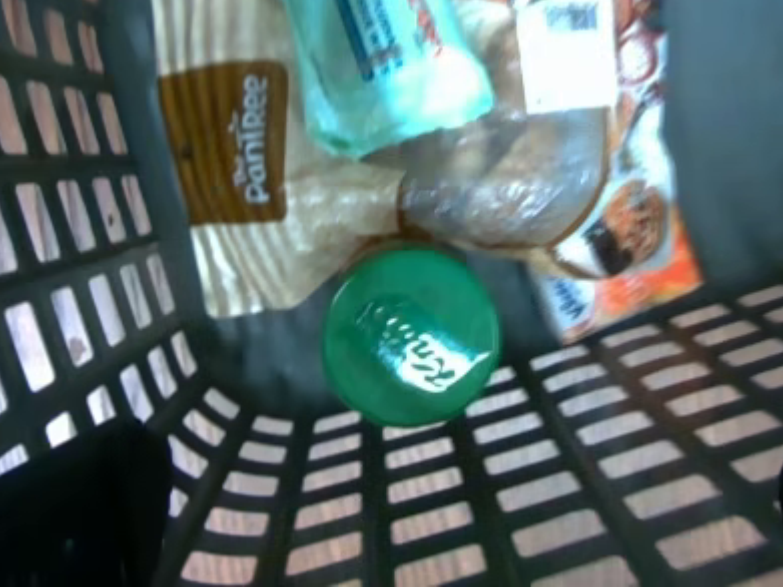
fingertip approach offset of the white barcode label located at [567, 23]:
8.2in
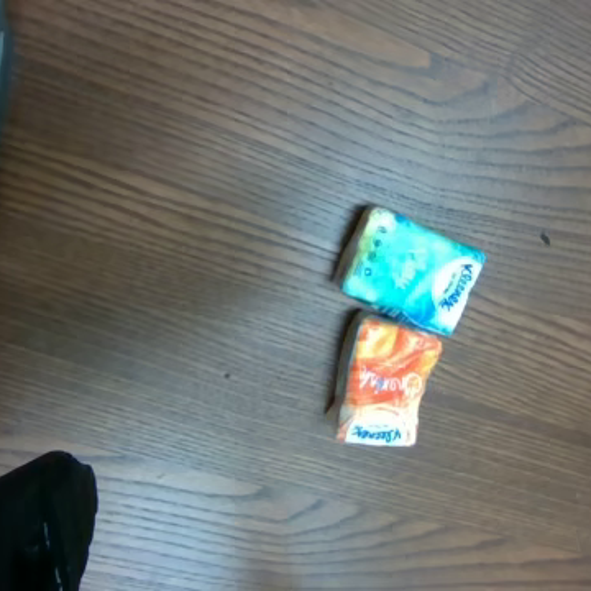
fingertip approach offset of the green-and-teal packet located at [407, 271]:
8.1in
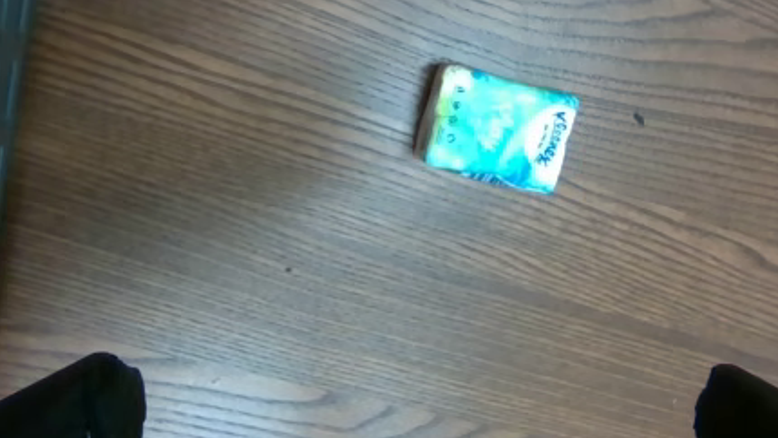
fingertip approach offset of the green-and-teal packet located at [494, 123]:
8.3in
